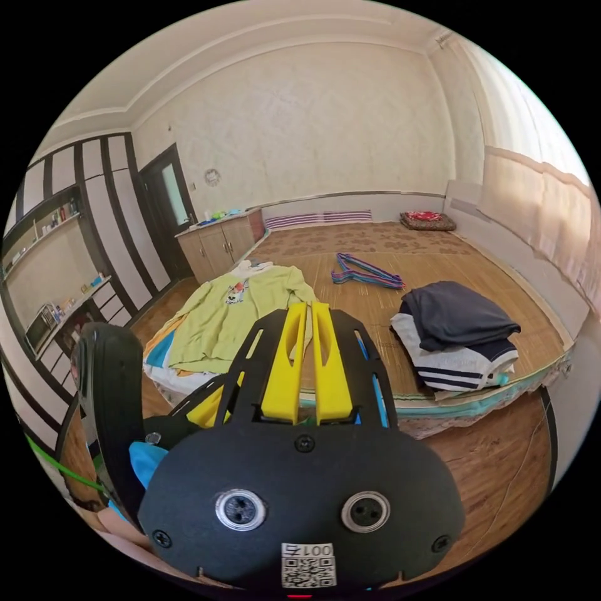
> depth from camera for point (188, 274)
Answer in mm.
approximately 2760 mm
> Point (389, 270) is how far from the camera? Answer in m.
approximately 0.92 m
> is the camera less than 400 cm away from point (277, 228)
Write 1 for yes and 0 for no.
1
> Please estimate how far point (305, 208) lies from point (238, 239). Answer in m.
approximately 0.87 m
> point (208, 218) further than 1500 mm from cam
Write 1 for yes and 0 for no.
1
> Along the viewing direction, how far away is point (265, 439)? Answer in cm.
approximately 4 cm
